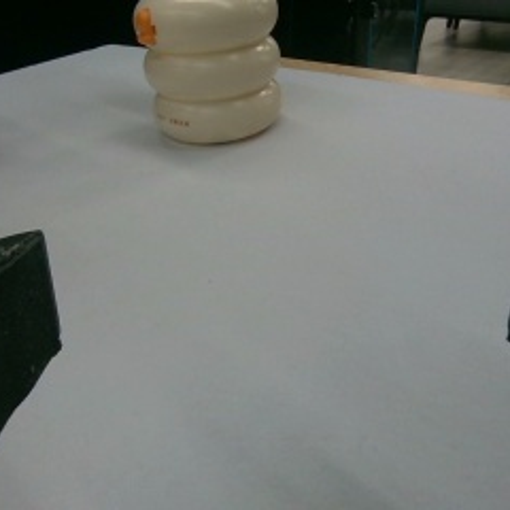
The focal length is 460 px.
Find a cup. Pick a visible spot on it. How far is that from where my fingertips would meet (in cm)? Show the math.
Where the fingertips would meet: pixel (286, 281), depth ≈ 11.2 cm
Cup: pixel (215, 69), depth ≈ 31.1 cm
Ahead = object depth - fingertip depth = 31.1 - 11.2 = 19.9 cm
Right of the fingertips ≈ -3.2 cm
Down from the fingertips ≈ -13.2 cm
Distance = √(ahead² + right² + down²) = √(19.9² + (-3.2)² + (-13.2)²) = 24.1 cm
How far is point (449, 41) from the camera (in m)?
3.381
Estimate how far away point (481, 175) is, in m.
0.278
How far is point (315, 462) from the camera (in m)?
0.142
